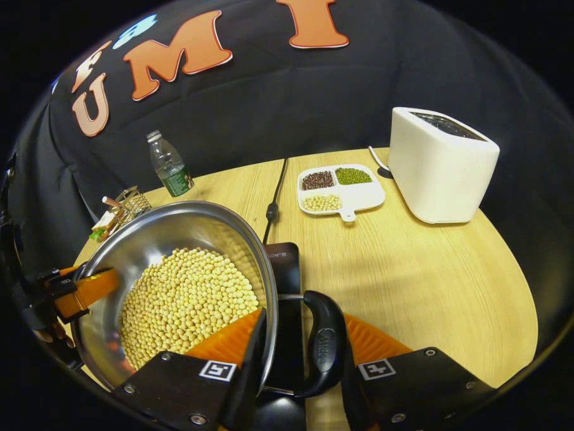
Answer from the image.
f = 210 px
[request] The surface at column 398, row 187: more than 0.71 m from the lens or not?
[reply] no
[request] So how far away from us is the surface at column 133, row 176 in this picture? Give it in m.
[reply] 0.669 m
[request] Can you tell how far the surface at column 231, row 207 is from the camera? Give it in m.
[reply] 0.422 m
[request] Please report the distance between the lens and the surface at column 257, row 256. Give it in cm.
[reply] 13.9 cm
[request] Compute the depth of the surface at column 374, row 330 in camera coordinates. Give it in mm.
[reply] 94 mm
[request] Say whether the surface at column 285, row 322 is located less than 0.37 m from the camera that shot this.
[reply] yes
